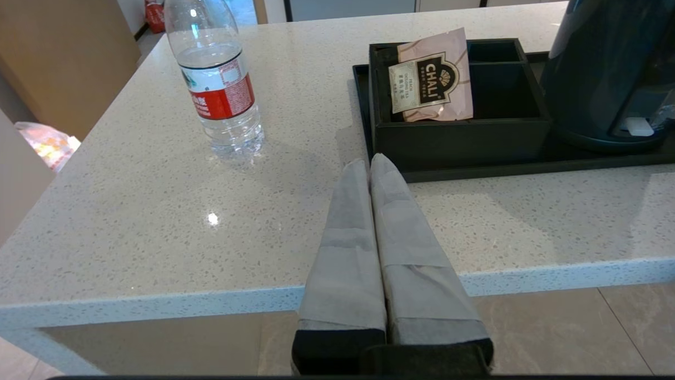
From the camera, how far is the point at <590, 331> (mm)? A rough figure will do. 1094
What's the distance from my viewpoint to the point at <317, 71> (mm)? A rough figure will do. 562
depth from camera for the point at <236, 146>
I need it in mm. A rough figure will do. 380
